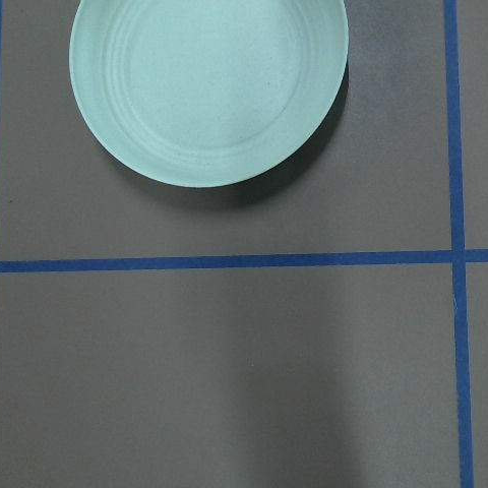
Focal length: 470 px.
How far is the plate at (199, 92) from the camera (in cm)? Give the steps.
Actual size ≈ 21.5 cm
Opposite edges: (74, 93), (337, 93)
Size in the image = 337 - 74 = 263 px
Distance from the camera = focal length × actual size / size in the image = 470 × 21.5 / 263 = 38.4 cm
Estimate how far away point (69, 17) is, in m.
0.422
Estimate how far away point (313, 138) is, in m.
0.392
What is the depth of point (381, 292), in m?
0.381
